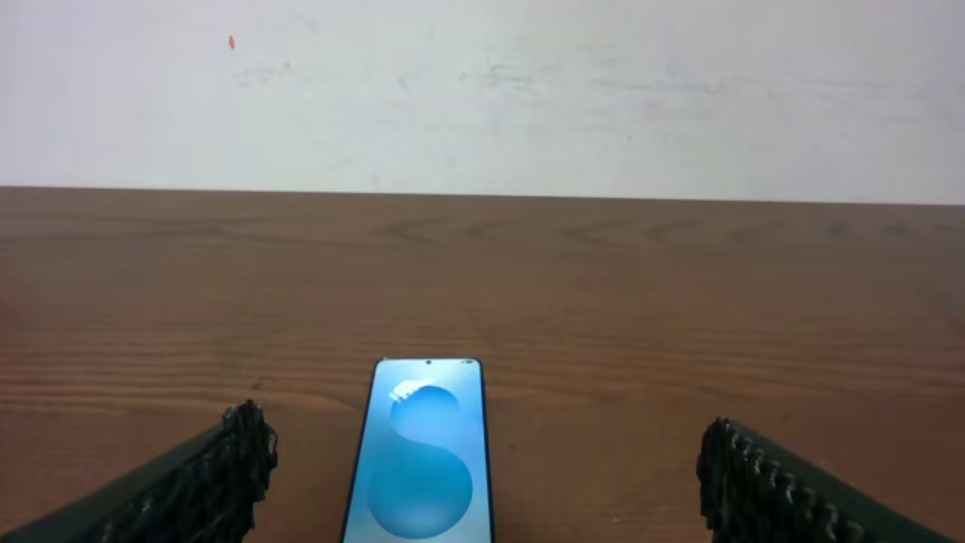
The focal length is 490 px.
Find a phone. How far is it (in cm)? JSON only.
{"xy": [419, 498], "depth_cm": 25.5}
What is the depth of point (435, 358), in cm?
36.0
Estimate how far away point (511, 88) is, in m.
0.559
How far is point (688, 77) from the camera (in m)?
0.571
